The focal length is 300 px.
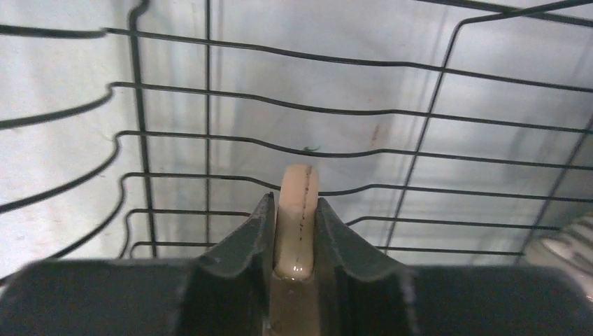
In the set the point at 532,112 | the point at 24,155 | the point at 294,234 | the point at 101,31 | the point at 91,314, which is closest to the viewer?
the point at 91,314

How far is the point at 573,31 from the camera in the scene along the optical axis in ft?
0.641

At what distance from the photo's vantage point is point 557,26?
193 millimetres

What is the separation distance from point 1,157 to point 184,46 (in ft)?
0.458

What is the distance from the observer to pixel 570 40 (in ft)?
0.648

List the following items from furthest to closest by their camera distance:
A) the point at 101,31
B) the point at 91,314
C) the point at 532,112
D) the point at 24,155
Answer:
the point at 532,112 → the point at 24,155 → the point at 101,31 → the point at 91,314

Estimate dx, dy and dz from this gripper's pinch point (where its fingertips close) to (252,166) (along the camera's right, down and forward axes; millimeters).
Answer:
(-31, -18, 62)

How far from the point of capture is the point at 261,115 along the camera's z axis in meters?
0.198

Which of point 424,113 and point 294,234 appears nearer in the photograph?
point 294,234

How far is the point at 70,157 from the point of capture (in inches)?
7.71

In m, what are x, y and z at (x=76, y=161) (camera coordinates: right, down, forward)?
(-0.147, -0.004, 0.197)

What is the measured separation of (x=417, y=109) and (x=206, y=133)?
0.143 metres

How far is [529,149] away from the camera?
229 millimetres

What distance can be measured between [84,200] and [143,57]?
0.111 m

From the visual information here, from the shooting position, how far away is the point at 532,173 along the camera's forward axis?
0.238 meters

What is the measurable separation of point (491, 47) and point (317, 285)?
0.188m

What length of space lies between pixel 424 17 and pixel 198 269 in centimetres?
19.9

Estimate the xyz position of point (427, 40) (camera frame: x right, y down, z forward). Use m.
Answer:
(0.081, -0.081, 0.189)

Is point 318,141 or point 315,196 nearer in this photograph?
point 315,196

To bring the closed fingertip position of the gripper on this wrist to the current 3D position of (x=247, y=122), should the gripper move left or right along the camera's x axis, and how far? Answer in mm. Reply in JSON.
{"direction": "left", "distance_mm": 32}

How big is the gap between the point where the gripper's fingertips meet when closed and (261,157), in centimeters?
6.9

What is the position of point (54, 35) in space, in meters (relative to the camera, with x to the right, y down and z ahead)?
(-0.137, -0.074, 0.167)

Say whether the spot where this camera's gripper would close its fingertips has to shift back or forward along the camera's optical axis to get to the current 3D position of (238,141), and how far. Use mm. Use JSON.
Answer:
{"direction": "forward", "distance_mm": 53}

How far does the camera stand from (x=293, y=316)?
12.1 cm

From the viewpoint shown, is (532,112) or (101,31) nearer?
(101,31)

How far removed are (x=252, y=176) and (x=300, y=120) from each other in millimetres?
53

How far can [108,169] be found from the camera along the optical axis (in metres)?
0.202
